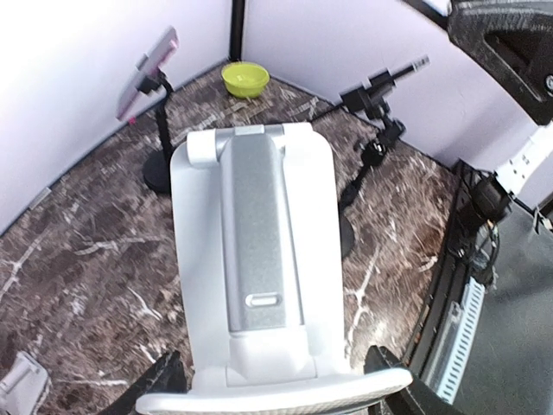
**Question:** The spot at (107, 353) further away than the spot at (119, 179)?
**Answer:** no

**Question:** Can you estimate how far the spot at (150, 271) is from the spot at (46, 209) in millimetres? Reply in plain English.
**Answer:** roughly 268mm

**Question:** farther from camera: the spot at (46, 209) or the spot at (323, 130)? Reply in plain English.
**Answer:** I'd go with the spot at (323, 130).

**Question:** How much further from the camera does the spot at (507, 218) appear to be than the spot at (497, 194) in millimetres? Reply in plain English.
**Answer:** It's 153mm deeper.

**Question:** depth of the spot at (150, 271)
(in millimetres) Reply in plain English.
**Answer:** It's 433mm away.

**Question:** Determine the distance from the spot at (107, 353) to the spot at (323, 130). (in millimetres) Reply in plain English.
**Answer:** Close to 610mm.

